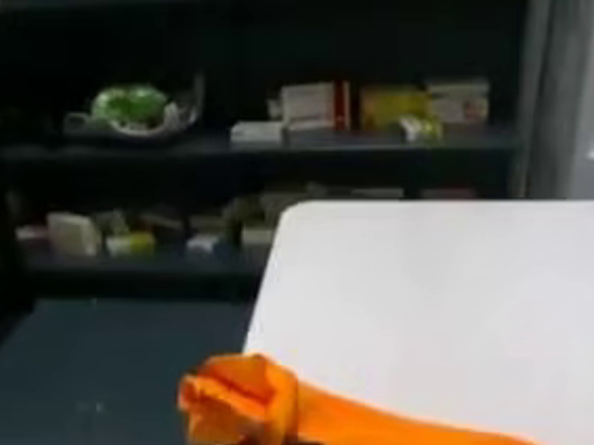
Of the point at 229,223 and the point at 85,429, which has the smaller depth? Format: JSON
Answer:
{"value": "point at 85,429"}
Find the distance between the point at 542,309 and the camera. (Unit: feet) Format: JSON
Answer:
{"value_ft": 1.5}
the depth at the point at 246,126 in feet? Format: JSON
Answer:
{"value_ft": 5.9}
